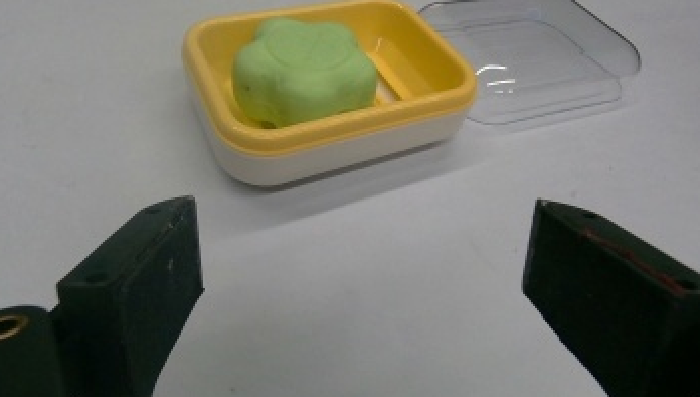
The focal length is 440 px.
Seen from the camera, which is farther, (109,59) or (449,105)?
(109,59)

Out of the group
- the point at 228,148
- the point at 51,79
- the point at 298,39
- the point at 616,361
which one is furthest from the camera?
the point at 51,79

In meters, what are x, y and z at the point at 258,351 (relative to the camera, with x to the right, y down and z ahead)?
(-0.033, 0.055, 0.153)

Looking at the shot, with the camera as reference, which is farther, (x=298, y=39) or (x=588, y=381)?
(x=298, y=39)

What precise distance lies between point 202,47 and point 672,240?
0.247 meters

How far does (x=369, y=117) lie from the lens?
186 mm

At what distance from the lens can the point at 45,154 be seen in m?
0.190

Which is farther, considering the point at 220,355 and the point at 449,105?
the point at 449,105

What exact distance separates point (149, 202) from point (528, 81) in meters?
0.239

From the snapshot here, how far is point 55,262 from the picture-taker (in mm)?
160

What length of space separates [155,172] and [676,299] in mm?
190

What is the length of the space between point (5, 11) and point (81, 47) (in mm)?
62

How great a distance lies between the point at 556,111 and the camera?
0.888ft

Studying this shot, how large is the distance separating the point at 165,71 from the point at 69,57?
55mm

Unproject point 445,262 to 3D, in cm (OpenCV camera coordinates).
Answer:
(4.1, 2.8, 19.0)

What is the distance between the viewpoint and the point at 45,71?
0.222 meters

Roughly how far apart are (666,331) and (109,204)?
189 mm

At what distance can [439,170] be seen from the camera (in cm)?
22.4

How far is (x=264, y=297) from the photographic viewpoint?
0.545 feet

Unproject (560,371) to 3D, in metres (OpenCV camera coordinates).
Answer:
(0.079, 0.066, 0.169)

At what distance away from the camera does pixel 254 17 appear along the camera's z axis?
0.219m

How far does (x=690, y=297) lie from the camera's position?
0.211 ft

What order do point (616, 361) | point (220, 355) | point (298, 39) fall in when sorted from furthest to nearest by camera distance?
point (298, 39), point (220, 355), point (616, 361)
